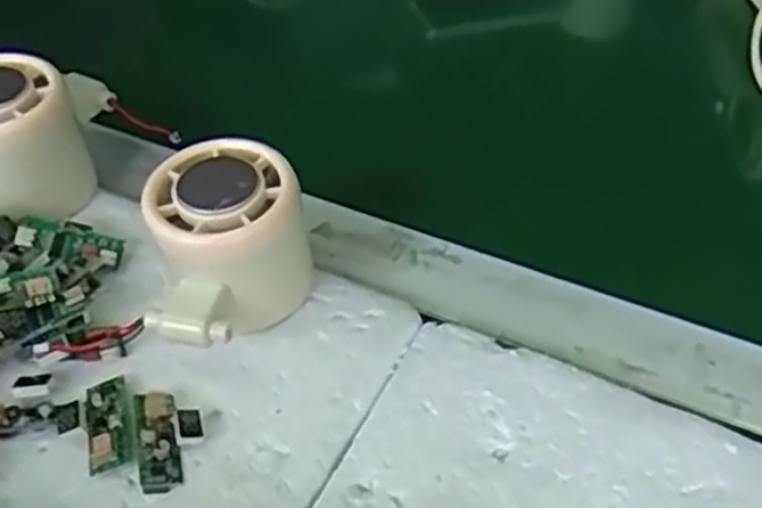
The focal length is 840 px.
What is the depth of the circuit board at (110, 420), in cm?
30.1
